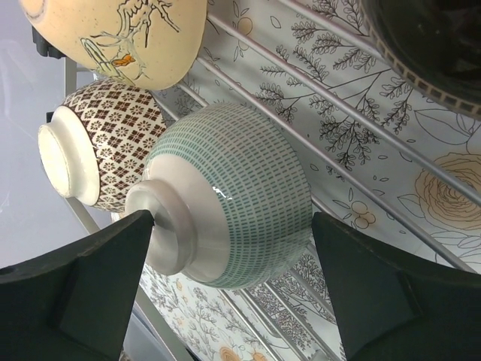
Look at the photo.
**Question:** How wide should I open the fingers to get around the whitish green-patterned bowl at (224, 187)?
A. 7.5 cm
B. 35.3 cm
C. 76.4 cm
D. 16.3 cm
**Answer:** A.

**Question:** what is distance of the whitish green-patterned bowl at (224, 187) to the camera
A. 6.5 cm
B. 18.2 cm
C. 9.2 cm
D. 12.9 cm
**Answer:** D.

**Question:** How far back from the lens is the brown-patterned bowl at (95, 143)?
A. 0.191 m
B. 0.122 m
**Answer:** A.

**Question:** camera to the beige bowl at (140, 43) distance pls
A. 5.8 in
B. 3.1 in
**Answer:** A.

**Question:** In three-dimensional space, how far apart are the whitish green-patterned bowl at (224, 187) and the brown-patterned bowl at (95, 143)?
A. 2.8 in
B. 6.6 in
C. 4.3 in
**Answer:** C.

